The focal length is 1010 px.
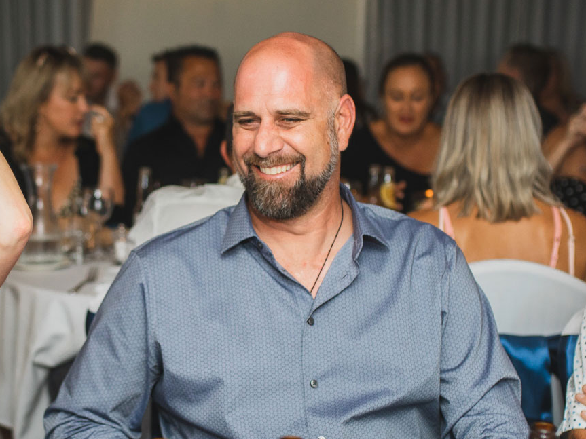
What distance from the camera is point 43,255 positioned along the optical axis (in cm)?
370

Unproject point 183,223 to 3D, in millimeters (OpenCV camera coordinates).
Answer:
(-384, 14, 3540)

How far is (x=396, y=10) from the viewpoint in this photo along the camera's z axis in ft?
26.0

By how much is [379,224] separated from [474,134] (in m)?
1.20

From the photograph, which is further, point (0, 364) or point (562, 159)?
point (562, 159)

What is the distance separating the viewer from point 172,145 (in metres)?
5.56

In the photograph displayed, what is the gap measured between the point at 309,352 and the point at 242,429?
202mm

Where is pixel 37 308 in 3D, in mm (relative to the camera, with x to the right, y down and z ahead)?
(-820, 284, 3174)

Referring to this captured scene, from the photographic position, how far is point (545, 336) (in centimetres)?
269

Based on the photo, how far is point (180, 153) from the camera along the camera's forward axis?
5.53 m

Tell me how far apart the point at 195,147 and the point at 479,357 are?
3695 mm

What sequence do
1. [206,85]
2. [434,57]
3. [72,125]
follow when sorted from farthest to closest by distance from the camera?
[434,57]
[206,85]
[72,125]

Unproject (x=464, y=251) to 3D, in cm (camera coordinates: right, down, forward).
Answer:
(53, 10, 328)

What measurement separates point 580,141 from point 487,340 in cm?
316

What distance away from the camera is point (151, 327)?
6.61 feet

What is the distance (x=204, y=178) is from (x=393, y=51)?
2989mm

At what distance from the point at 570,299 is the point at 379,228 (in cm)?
92

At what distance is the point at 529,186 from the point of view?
10.8 ft

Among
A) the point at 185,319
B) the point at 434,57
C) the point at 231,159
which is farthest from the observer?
the point at 434,57

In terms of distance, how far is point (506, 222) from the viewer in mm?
3269

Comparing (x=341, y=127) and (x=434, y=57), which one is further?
(x=434, y=57)

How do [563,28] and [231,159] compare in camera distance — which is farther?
[563,28]

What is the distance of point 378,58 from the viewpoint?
25.8ft
